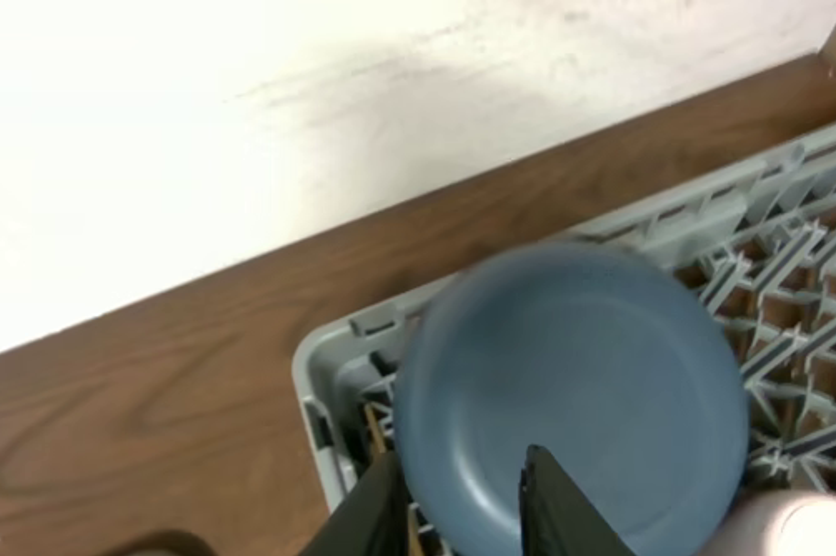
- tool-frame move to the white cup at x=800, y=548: 16 centimeters right, 13 centimeters down, 10 centimeters forward
